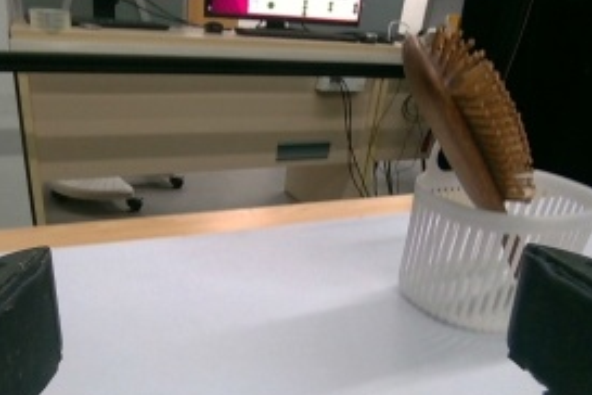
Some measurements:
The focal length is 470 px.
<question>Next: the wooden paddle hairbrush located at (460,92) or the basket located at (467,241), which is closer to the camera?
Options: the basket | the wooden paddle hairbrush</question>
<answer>the wooden paddle hairbrush</answer>
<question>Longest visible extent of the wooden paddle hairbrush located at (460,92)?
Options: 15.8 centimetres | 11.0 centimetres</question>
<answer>11.0 centimetres</answer>
